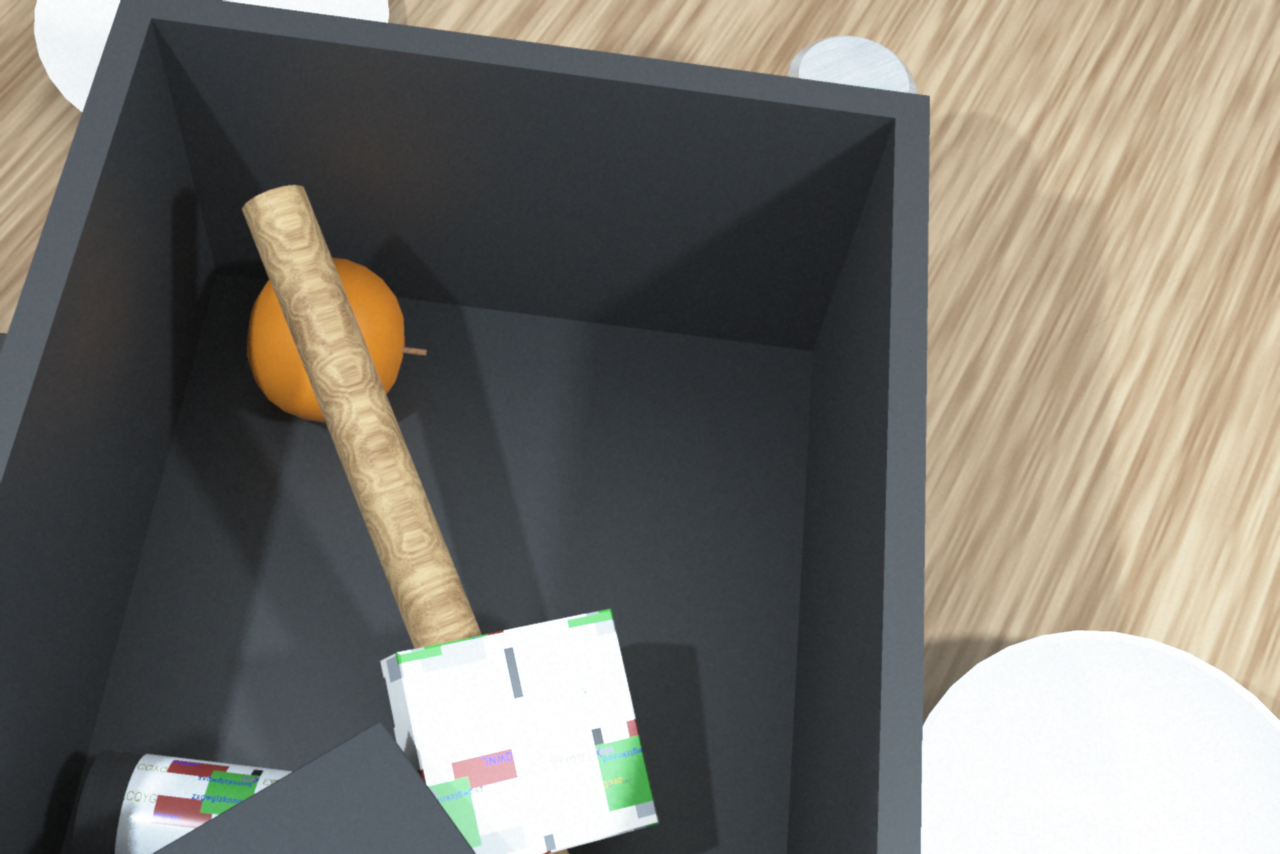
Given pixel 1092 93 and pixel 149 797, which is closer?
pixel 149 797

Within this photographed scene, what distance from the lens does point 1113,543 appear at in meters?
0.707

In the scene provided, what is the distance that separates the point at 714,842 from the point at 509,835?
10.5 centimetres

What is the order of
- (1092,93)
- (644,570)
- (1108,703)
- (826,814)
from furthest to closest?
(1092,93) > (644,570) > (1108,703) > (826,814)

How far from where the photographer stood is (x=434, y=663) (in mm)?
559

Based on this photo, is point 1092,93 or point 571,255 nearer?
point 571,255

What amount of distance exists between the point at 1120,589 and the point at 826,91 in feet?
0.856

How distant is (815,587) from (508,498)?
0.140 meters

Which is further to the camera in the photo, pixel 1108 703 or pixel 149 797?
pixel 1108 703

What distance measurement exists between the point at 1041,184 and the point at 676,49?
19.7 cm

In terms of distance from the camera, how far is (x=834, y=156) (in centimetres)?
61.4

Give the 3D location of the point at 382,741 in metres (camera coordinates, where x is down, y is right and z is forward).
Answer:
(0.105, -0.086, 0.534)

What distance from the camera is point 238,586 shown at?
25.93 inches

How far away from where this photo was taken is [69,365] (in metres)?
0.541

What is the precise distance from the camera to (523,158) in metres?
0.633

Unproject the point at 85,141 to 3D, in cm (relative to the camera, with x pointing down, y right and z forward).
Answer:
(-9.9, -19.2, 55.4)

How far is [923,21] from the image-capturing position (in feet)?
2.771

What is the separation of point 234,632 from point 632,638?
0.531 ft

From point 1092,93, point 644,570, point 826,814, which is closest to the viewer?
point 826,814

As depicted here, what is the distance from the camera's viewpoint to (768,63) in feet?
2.695

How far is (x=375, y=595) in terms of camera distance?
2.172ft

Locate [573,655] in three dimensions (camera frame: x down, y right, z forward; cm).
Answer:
(8.2, -2.4, 57.8)

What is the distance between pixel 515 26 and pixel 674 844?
0.422 metres
